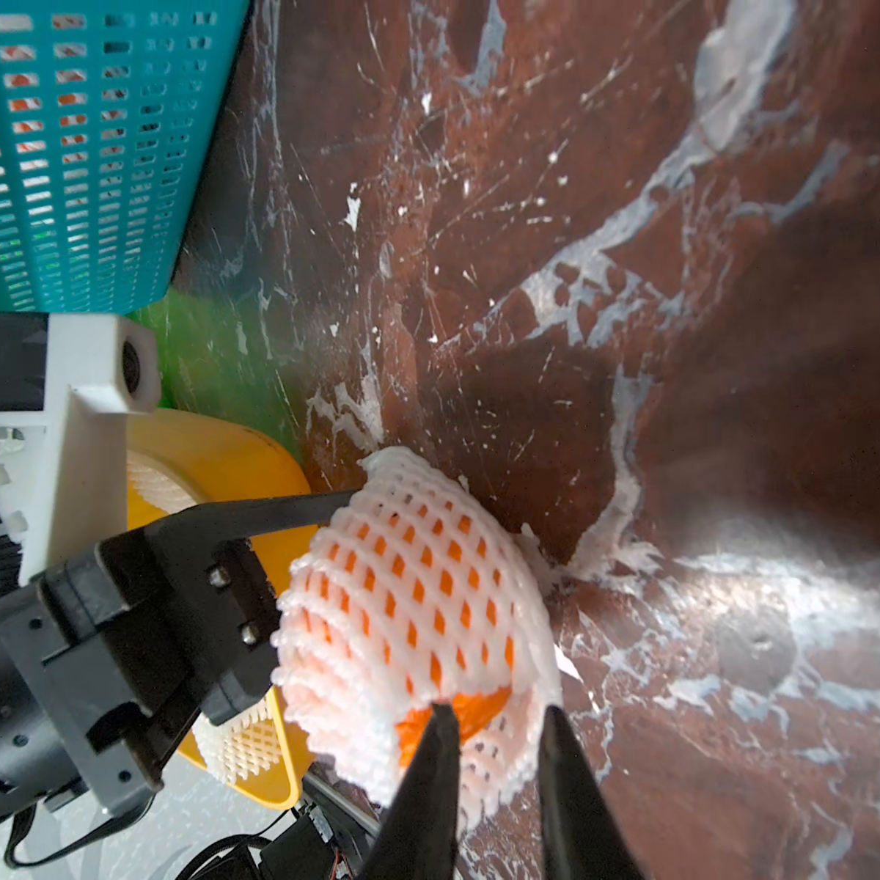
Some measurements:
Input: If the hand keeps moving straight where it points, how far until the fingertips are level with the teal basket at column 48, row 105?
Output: about 13.1 cm
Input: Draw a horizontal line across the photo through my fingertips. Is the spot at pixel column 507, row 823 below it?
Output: yes
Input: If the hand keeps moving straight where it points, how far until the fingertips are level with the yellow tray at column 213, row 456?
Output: about 14.4 cm
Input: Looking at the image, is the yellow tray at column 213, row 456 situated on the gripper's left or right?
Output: left
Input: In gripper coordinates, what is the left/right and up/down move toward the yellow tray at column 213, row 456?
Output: left by 13.5 cm, down by 2.3 cm
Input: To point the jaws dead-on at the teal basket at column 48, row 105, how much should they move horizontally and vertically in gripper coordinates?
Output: left by 15.1 cm, up by 10.8 cm
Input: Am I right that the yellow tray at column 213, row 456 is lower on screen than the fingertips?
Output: no
